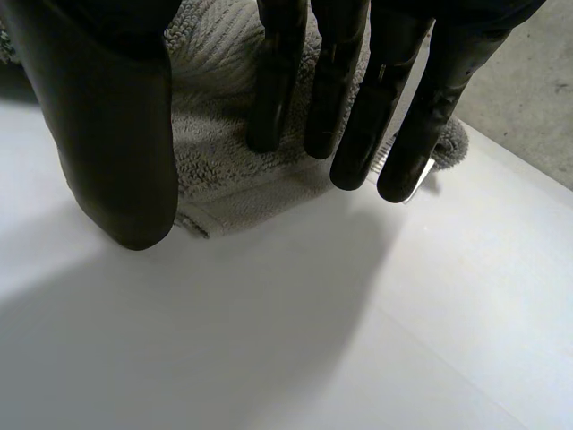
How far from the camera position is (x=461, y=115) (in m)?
0.567

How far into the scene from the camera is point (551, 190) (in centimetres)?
46.8

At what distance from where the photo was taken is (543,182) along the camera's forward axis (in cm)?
48.1

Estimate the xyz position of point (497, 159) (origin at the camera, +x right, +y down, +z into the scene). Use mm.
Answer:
(286, -71, 467)

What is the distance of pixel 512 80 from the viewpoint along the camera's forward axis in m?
0.520

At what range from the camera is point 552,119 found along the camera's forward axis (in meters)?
0.513

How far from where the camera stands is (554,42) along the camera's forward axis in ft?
1.585

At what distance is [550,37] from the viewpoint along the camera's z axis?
1.587ft

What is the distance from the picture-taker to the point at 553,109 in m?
0.508

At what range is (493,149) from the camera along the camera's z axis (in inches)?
20.16
